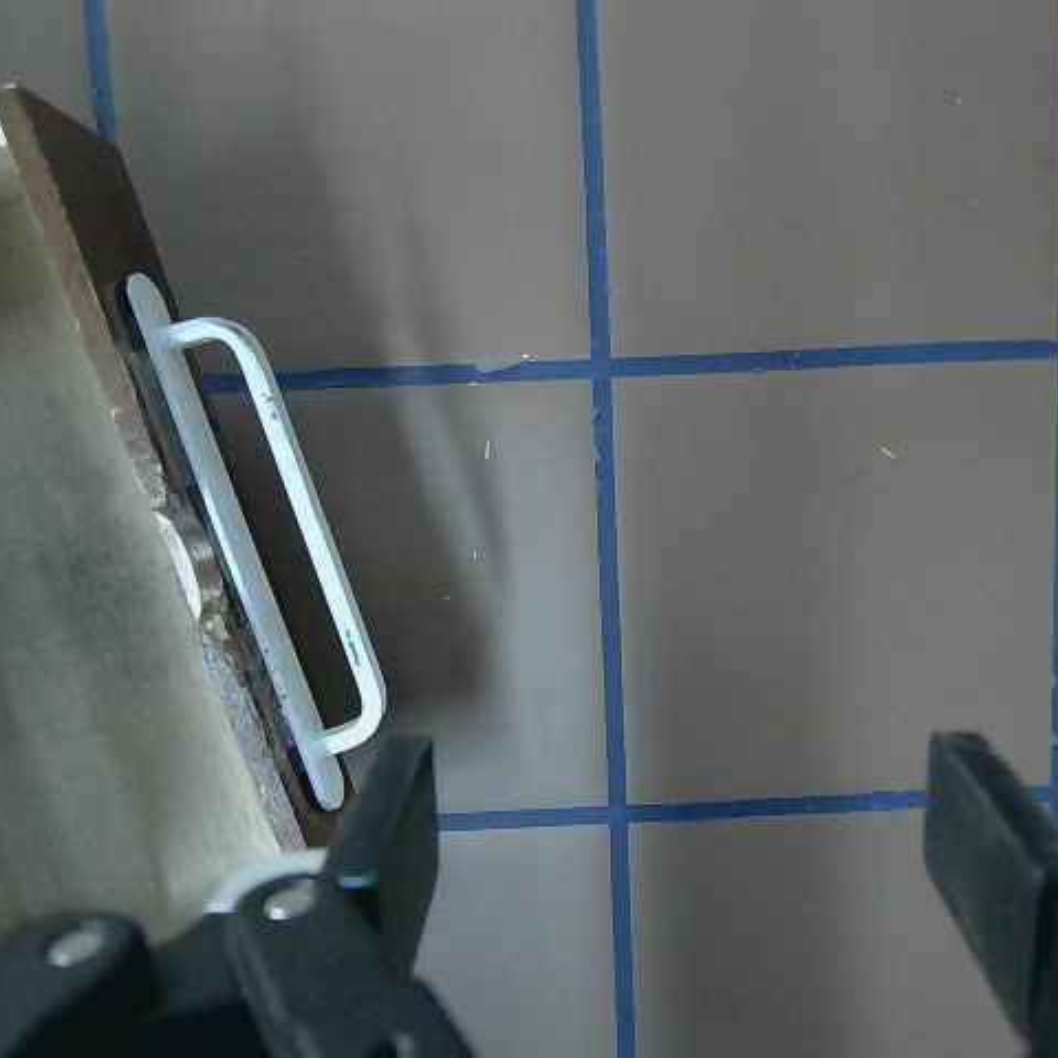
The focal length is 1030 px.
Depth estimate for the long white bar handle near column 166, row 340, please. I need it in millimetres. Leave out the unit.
361
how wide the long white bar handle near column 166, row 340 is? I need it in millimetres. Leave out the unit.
37
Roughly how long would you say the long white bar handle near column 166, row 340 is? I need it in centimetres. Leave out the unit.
16.4
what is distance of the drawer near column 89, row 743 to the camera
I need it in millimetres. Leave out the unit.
413
